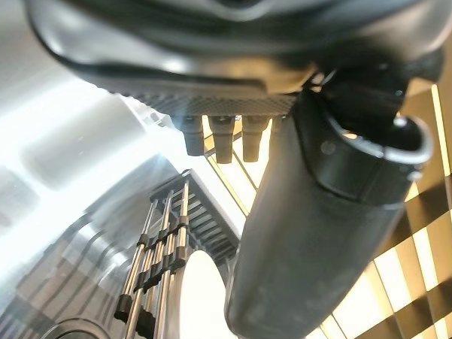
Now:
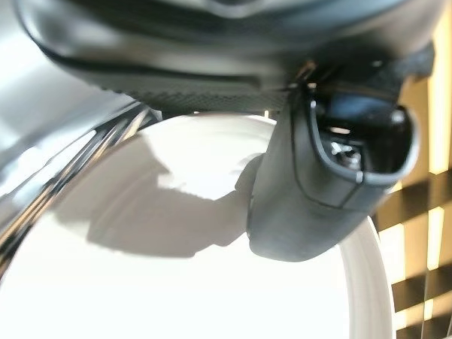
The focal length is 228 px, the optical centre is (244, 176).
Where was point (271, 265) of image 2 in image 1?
hidden
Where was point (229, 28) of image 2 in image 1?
on the gripper
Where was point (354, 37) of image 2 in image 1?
on the gripper
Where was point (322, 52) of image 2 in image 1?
on the gripper
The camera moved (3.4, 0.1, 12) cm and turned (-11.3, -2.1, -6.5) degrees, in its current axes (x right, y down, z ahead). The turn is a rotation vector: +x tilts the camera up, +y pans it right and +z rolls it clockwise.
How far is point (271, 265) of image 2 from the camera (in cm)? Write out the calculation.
Same point in image 1: hidden, so can't triangulate
Estimated depth ≈ 12.6 cm
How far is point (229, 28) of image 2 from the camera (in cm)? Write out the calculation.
Same point in image 1: it moves with the camera, so can't triangulate
Estimated depth ≈ 4.4 cm
